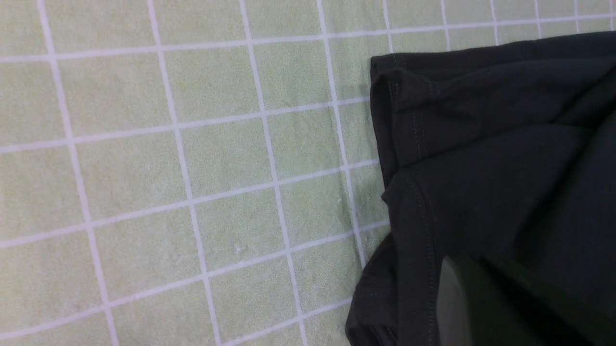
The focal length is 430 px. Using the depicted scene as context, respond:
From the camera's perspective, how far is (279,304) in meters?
0.245

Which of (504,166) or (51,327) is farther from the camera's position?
(504,166)

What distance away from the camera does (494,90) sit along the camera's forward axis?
29.6 centimetres

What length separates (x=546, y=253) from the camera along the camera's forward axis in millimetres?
254

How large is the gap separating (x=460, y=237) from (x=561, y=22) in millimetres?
227

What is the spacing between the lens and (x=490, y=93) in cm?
29.5

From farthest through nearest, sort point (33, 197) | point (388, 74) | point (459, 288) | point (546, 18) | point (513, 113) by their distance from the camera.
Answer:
point (546, 18)
point (513, 113)
point (388, 74)
point (33, 197)
point (459, 288)

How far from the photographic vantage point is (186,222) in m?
0.224

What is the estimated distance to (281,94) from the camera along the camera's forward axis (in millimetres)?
246

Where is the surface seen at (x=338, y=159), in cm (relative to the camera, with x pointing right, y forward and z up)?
(1.7, 26.2, 1.2)

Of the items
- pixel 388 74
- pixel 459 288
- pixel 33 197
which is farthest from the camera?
pixel 388 74

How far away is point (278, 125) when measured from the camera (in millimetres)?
246

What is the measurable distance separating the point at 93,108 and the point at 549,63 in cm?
30.2

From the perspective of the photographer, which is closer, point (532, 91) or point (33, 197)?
point (33, 197)

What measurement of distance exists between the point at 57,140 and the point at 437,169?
19.9cm

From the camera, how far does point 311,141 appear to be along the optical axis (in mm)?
254

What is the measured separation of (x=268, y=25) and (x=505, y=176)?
16.6 cm

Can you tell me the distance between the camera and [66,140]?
200 mm

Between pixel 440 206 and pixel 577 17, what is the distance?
0.242 meters

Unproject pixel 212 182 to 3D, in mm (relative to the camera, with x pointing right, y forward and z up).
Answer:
(-51, 230, -2)

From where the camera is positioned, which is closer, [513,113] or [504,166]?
[504,166]

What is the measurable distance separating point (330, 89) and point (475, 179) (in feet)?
0.332

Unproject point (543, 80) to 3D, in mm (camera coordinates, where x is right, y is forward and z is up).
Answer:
(170, 317, 71)
